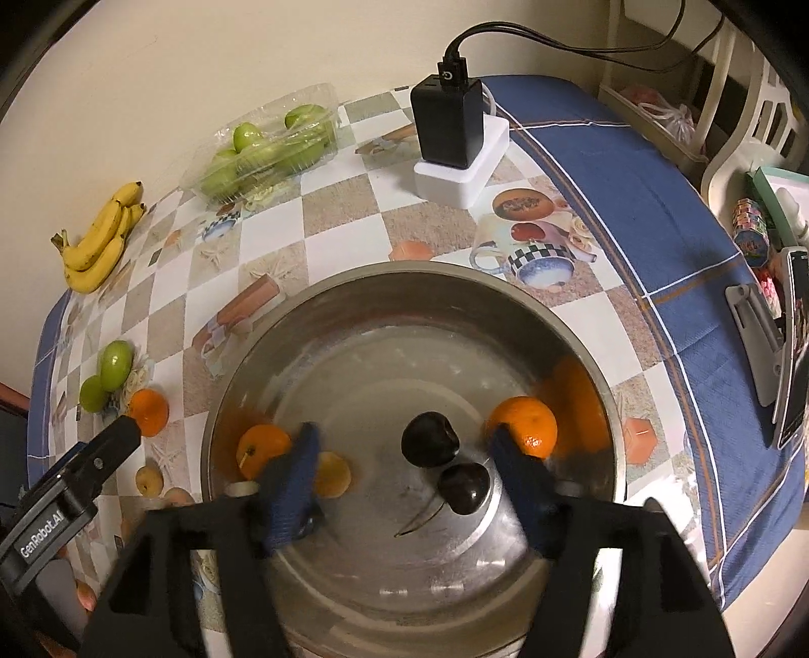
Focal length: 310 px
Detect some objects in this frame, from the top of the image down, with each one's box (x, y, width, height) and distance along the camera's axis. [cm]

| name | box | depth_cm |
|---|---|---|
| black power adapter | [411, 57, 72, 112] | 14.8 |
| clear plastic container | [181, 84, 157, 120] | 22.2 |
| green fruit | [285, 104, 42, 25] | 27.3 |
| white power strip | [414, 114, 95, 96] | 20.3 |
| green fruit | [233, 122, 31, 31] | 27.5 |
| green fruit | [278, 139, 48, 35] | 25.0 |
| green fruit | [236, 140, 51, 36] | 23.3 |
| green fruit | [200, 157, 39, 43] | 24.4 |
| large metal bowl | [201, 262, 424, 396] | 18.9 |
| small yellow fruit | [313, 451, 38, 48] | 15.0 |
| small yellow fruit | [163, 487, 33, 20] | 17.6 |

